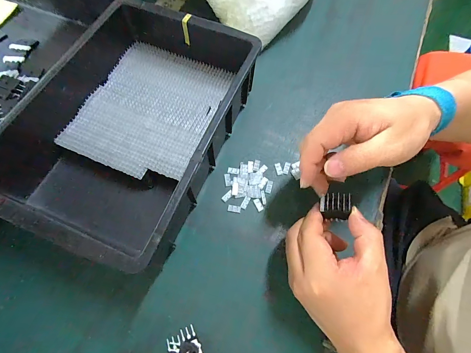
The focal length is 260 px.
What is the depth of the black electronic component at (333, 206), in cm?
24.8
